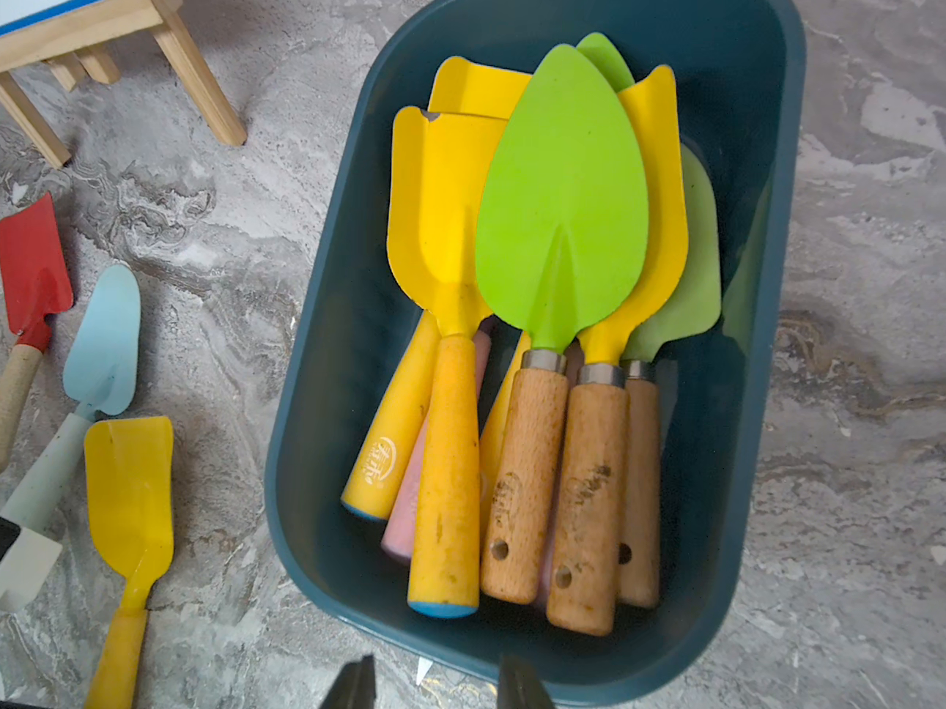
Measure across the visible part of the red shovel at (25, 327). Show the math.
Physical size ≈ 19.8 cm
Opposite edges: (4, 469), (45, 194)
Size in the image = √((45 − 4)² + (469 − 194)²) = 278 px
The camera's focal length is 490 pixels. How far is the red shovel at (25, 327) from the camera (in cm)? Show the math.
Depth = focal length × physical size / size in the image = 490 × 19.8 / 278 = 34.9 cm
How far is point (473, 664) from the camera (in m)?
0.152
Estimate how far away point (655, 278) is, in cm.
18.0
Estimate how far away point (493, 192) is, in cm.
20.4
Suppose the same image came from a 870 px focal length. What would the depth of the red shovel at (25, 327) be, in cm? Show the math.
Depth = focal length × physical size / size in the image = 870 × 19.8 / 278 = 62.0 cm
